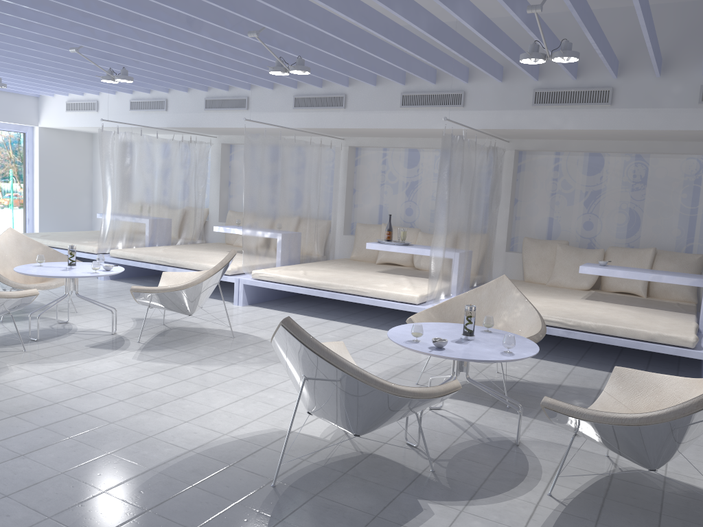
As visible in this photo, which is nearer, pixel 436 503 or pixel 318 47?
pixel 436 503

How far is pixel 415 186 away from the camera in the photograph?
783 cm

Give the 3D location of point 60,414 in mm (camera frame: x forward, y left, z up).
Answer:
(3324, 1587, -826)

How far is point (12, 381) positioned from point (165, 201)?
16.2 ft

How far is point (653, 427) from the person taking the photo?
2383 mm

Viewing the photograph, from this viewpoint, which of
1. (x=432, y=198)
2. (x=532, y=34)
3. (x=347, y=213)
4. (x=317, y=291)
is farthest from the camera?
(x=347, y=213)

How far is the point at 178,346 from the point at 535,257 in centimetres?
405

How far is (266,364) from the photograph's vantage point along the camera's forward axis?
176 inches

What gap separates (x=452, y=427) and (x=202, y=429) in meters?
1.40

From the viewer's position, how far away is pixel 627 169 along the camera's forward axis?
659 centimetres

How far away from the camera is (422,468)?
2944 mm

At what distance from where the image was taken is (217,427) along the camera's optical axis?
3278 mm

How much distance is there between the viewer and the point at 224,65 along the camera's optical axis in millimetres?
6085

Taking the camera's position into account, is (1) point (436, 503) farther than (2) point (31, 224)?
No

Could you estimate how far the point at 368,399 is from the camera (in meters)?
2.58

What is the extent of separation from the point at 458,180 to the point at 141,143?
4477 millimetres

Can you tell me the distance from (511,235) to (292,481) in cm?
518

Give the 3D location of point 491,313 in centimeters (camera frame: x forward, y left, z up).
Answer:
(443, -102, -37)

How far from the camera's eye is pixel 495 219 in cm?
689

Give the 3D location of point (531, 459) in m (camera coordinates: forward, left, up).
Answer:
(3.12, -0.92, -1.01)

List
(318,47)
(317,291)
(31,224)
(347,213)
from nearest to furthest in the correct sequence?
(318,47), (317,291), (347,213), (31,224)

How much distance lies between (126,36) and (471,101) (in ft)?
10.8

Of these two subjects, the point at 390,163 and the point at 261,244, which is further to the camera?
the point at 390,163
